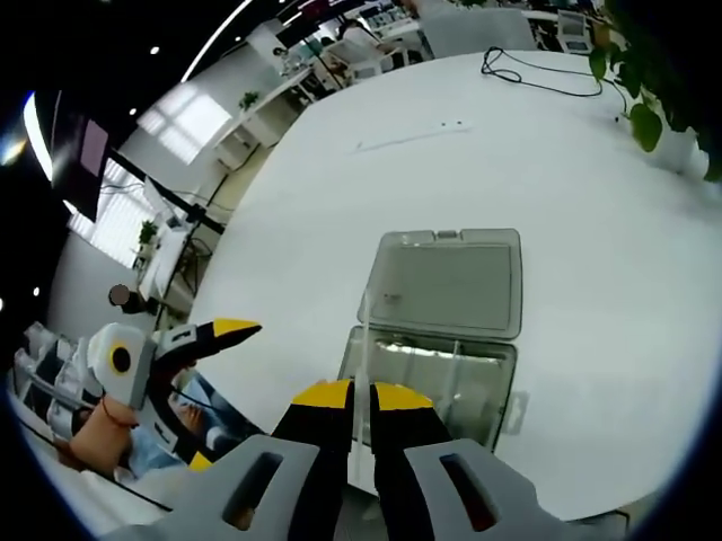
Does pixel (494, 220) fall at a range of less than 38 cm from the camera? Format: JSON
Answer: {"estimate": true}
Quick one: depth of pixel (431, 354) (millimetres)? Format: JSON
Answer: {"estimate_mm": 230}
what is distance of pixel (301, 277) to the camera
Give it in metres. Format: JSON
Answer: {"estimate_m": 0.383}
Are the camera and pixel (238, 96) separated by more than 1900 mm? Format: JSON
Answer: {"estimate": true}
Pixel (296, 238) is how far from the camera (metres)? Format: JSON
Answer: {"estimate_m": 0.440}
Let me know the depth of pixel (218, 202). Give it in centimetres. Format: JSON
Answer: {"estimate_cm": 362.7}
